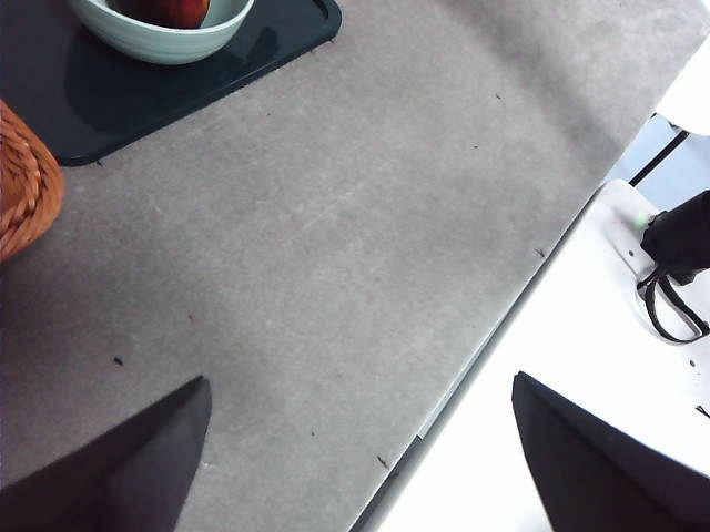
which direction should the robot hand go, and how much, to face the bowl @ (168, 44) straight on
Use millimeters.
113 millimetres to the left, then 89 millimetres up.

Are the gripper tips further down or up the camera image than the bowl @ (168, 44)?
Down.

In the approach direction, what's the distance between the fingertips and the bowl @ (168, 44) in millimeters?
Around 211 millimetres.

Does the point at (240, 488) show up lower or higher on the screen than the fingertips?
Lower.

